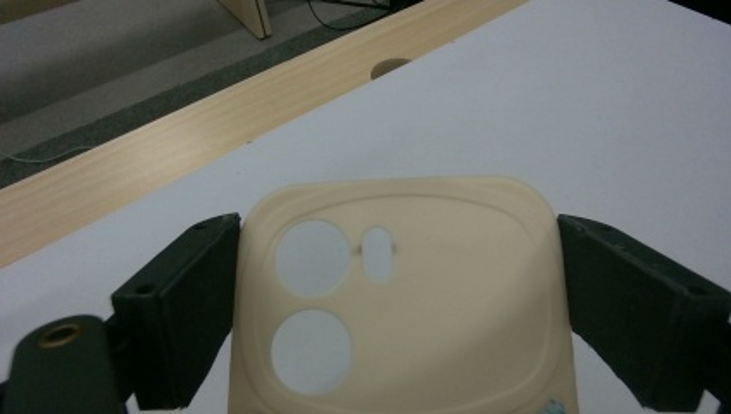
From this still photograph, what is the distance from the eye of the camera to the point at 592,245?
0.265ft

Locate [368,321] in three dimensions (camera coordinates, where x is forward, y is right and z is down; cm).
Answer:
(8.8, 0.1, 2.7)

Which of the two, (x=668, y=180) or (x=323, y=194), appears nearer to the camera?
(x=323, y=194)

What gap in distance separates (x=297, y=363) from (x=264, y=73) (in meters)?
0.271

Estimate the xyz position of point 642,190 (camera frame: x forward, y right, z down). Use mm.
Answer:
(238, 179, -10)

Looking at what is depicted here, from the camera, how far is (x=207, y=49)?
4.922 ft

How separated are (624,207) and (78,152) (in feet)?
4.799

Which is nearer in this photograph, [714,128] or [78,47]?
[714,128]

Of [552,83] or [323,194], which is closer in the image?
[323,194]

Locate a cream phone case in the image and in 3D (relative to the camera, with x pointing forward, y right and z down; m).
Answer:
(406, 292), at (0.089, 0.010, 0.020)

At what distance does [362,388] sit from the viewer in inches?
3.34

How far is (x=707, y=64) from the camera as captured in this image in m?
0.299

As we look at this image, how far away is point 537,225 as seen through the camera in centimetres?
9.0

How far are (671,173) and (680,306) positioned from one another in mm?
240

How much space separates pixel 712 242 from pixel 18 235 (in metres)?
0.448

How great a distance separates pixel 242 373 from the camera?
0.087 meters

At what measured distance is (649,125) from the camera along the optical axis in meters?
0.269

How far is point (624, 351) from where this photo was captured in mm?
73
